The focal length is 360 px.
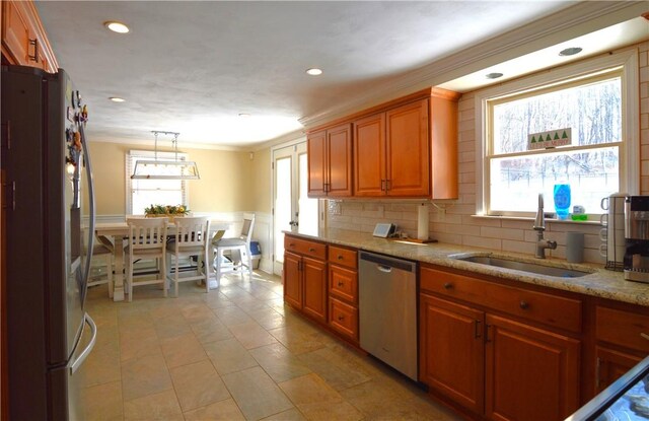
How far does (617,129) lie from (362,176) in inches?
75.7

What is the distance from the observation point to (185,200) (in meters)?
6.39

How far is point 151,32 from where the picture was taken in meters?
2.20

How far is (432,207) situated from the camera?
10.4ft

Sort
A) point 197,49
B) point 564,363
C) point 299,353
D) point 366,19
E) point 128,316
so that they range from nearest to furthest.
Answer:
point 564,363
point 366,19
point 197,49
point 299,353
point 128,316

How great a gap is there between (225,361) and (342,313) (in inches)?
40.9

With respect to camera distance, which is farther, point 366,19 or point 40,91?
point 366,19

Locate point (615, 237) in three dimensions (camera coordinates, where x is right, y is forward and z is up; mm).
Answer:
(1496, 1875, -141)

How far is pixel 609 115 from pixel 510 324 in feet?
4.53

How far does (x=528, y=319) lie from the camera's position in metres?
1.79

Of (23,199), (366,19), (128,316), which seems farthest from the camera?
(128,316)

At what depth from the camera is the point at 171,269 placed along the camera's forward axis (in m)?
6.04

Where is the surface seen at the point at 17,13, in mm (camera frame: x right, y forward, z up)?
(-1384, 1644, 888)

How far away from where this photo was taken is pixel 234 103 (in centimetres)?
381

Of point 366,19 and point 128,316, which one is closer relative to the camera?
point 366,19

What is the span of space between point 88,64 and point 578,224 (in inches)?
139

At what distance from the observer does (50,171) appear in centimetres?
139

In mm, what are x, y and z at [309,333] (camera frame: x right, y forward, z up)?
(-141, 3502, -1180)

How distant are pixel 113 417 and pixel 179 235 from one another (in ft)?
9.48

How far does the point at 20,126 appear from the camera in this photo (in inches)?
53.2

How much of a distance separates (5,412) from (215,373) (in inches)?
58.6

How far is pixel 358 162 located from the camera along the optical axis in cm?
354

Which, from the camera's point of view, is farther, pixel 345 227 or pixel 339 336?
pixel 345 227
